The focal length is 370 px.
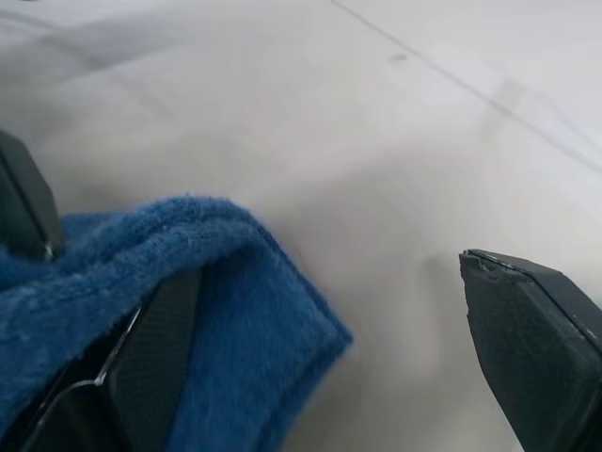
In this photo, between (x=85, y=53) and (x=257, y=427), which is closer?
(x=257, y=427)

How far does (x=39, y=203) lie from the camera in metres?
0.069

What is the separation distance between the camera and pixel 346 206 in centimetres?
13.3

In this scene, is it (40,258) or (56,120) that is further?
(56,120)

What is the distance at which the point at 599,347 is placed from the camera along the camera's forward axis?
5.6 cm

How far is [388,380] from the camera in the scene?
0.097 metres

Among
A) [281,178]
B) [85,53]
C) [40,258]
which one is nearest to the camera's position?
[40,258]

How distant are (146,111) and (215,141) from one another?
0.036 metres

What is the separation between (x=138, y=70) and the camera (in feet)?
0.568

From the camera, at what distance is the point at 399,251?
123mm

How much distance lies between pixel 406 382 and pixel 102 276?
0.078m

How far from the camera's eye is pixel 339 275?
0.377ft

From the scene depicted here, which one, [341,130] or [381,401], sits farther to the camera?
[341,130]

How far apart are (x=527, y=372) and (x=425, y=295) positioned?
1.82 inches

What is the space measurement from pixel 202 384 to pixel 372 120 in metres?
0.126

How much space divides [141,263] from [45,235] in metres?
0.018

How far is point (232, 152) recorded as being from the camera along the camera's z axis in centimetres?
14.5

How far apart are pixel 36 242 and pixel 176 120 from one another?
10.0cm

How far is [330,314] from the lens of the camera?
10.4 cm

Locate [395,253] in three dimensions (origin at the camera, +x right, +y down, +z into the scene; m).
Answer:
(0.033, 0.009, 0.122)

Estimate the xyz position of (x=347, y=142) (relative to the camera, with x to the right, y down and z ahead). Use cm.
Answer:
(2.1, -3.4, 15.3)

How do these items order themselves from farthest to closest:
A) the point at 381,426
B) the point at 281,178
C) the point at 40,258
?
the point at 281,178 → the point at 381,426 → the point at 40,258

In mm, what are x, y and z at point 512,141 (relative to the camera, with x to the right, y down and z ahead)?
(95, -37, 163)
